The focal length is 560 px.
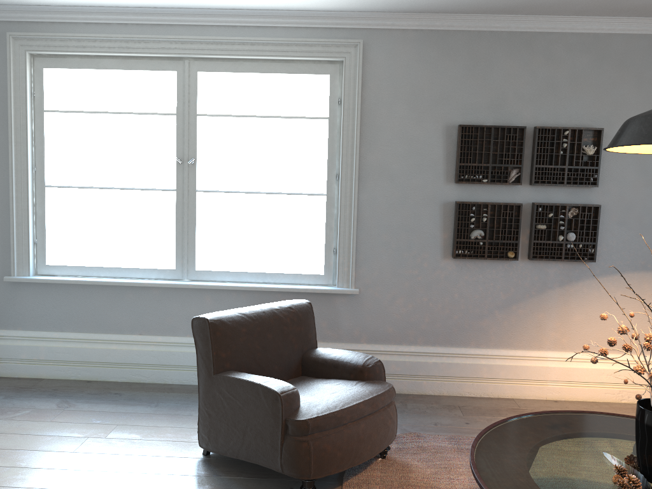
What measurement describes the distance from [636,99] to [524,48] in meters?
0.87

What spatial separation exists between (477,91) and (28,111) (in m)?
3.28

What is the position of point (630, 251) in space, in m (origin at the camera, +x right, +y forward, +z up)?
(2.21, 4.09, -0.08)

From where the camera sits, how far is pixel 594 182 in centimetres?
404

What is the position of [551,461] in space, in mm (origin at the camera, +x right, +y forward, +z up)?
(859, 2148, -841)

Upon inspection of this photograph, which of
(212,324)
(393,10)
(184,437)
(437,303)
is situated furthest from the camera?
(437,303)

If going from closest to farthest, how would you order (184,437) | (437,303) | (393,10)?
(184,437)
(393,10)
(437,303)

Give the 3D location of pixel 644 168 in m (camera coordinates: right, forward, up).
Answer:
(2.27, 4.04, 0.52)

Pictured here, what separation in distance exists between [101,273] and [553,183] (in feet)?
11.2

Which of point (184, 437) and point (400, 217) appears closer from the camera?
point (184, 437)

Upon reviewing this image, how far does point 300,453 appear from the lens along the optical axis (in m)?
2.59

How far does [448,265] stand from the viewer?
4153 millimetres

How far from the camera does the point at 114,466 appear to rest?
2.99 meters

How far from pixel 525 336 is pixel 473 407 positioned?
0.67 metres

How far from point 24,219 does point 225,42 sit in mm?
1995

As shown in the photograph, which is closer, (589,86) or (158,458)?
(158,458)

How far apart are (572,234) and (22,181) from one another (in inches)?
159

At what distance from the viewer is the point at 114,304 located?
14.0ft

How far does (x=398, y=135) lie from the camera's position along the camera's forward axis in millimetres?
4085

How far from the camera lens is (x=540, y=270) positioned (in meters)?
4.13

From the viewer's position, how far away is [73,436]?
3.33 m

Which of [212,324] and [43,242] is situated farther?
[43,242]

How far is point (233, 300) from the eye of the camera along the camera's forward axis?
4236mm
